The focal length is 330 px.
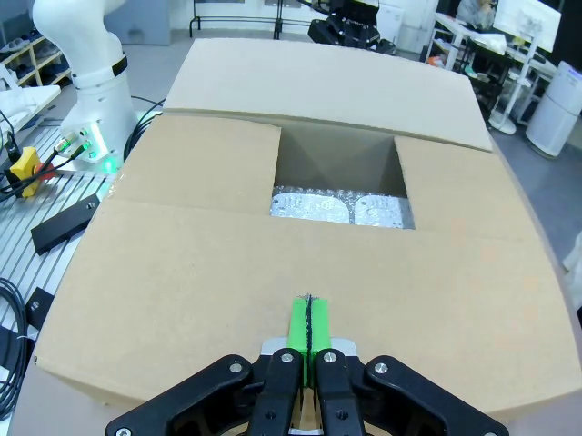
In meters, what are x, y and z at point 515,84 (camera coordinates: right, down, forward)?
(1.954, -1.228, 2.223)

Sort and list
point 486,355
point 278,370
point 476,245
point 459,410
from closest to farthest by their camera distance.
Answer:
point 459,410
point 278,370
point 486,355
point 476,245

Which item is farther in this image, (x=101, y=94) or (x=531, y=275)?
(x=101, y=94)

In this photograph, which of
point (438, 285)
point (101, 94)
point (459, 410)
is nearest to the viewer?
point (459, 410)

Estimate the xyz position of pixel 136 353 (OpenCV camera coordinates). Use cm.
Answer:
(-7.7, 6.4, 14.2)

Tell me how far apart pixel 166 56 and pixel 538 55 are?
3.724 metres

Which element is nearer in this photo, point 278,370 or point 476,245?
point 278,370

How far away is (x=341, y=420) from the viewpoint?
0.244 feet

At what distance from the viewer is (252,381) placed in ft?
0.304

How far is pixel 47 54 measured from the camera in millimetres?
1955

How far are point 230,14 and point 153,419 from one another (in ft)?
13.758

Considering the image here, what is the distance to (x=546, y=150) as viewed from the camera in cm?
230.6

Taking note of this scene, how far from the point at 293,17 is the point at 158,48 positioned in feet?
5.201

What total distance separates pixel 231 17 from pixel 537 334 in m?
4.173

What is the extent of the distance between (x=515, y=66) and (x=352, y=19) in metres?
2.990

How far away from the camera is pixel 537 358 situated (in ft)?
0.496

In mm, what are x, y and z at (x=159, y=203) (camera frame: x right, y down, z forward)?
(-88, -15, 208)

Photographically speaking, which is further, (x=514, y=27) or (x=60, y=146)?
(x=514, y=27)

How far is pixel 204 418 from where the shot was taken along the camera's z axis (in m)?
0.083

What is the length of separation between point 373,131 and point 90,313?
274mm

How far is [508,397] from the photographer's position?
0.136 metres

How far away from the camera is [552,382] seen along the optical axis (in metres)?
0.140

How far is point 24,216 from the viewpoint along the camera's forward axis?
502mm
